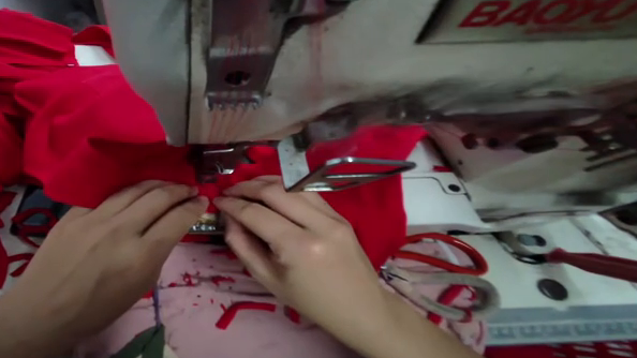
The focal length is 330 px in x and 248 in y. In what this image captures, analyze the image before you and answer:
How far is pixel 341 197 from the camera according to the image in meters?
0.269

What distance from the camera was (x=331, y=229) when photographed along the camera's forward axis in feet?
0.668

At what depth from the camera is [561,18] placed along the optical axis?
116 mm

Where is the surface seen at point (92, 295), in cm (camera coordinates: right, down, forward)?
(-10.8, 8.0, 14.5)

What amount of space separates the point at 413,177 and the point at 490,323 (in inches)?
7.90

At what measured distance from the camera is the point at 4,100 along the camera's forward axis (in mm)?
238

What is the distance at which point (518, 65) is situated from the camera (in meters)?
0.136

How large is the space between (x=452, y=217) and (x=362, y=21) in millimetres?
241

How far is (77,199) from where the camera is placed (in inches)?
6.66

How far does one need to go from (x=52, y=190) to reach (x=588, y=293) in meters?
0.493

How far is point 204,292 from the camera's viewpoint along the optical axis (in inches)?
11.21

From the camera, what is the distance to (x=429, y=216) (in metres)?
0.301

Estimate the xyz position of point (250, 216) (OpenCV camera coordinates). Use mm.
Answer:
(-40, 31, 205)

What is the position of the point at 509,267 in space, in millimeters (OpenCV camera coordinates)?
(171, 114, 430)

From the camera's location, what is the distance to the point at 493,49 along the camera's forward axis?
12.4cm
